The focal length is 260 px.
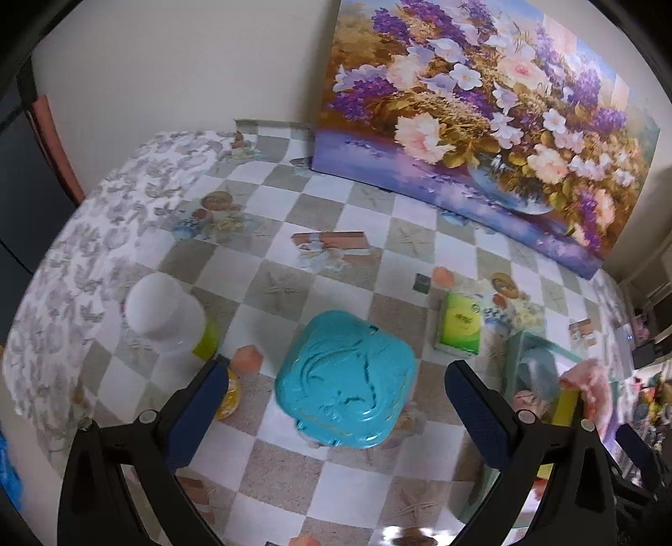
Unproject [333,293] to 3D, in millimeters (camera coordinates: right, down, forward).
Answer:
(-2, 5, 282)

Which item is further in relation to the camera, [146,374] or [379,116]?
[379,116]

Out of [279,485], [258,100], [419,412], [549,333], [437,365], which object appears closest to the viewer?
[279,485]

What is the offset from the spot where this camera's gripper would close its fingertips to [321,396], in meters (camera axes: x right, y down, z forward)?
(-0.008, 0.031, 0.017)

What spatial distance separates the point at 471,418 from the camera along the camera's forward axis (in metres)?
0.08

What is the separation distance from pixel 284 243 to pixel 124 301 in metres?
0.23

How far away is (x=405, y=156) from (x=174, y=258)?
1.141ft

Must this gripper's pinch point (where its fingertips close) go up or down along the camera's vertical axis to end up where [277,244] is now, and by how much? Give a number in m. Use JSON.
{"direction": "up", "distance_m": 0.089}

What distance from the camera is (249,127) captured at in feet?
1.29

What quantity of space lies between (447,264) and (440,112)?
21.3cm

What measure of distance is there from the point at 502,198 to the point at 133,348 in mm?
542

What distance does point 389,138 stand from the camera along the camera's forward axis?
318 millimetres

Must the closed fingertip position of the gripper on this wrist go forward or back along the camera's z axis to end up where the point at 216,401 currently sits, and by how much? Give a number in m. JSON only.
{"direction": "back", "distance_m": 0.039}

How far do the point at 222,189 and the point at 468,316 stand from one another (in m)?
0.38

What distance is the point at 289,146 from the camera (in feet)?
1.32

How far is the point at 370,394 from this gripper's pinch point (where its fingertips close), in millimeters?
42

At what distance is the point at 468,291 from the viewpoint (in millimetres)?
297

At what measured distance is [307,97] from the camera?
14.64 inches

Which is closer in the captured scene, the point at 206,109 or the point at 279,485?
the point at 279,485

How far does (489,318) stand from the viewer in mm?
281

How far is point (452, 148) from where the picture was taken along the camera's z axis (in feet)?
0.98

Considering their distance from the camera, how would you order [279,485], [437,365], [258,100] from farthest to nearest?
[258,100]
[437,365]
[279,485]

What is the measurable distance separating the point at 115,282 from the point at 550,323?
630 mm

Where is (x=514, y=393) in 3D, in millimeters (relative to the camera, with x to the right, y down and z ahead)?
(185, 108, 202)

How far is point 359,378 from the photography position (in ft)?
0.51

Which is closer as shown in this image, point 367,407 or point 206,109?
point 367,407

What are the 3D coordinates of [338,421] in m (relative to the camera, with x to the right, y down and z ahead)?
(0.002, 0.080, 0.142)
